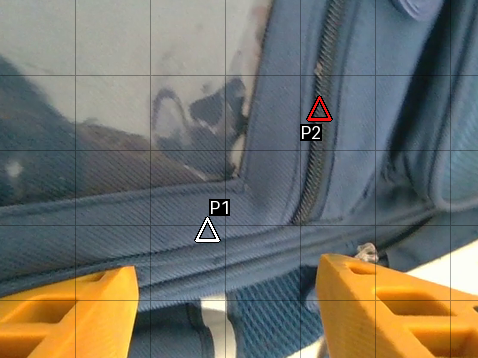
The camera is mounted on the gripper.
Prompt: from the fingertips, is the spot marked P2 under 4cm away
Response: No.

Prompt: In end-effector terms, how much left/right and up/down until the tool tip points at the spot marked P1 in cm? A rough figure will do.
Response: 0cm to the left; 1cm up.

